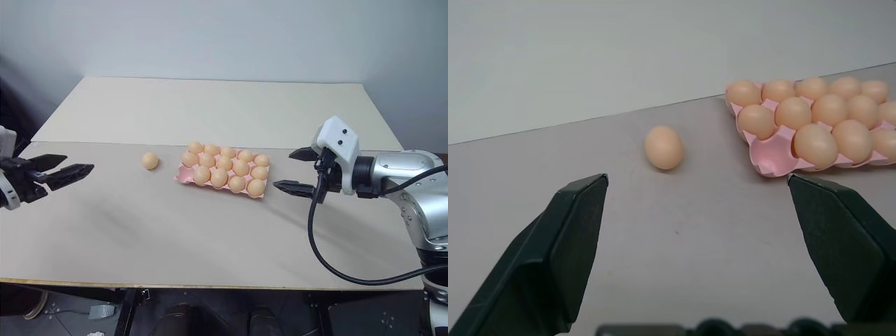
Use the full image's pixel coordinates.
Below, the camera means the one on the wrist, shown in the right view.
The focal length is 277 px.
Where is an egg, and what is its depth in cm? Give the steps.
Pixel: (664, 147)
Endpoints: (648, 133), (679, 163)
Span in the image = sqrt((679 - 648)**2 + (163 - 133)**2) = 43 px
True span ~ 4.4 cm
Depth = focal length * true span / span in the image = 277 * 4.4 / 43 = 28.3 cm
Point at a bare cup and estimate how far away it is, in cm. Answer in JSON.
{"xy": [770, 157], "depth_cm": 30.1}
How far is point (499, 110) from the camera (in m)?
0.33
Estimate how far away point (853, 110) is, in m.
0.33
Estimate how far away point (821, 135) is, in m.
0.29
